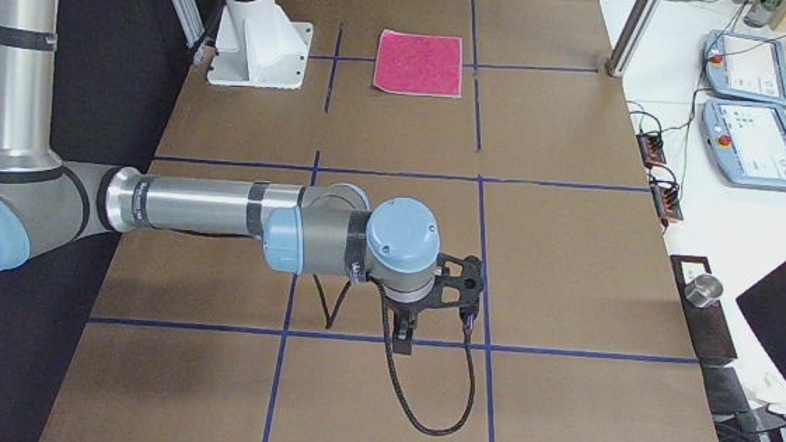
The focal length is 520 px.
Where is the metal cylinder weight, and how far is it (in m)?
(702, 291), 1.081 m
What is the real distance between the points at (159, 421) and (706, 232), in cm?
128.1
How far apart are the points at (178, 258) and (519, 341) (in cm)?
72.9
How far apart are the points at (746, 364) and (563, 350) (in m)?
0.42
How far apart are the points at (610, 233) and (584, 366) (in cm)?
31.4
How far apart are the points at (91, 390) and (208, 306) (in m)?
0.25
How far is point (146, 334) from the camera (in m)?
1.02
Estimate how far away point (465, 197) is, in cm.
120.4
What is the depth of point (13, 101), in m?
0.57
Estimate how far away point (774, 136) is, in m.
1.42
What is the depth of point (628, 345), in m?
1.00
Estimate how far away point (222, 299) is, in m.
1.06
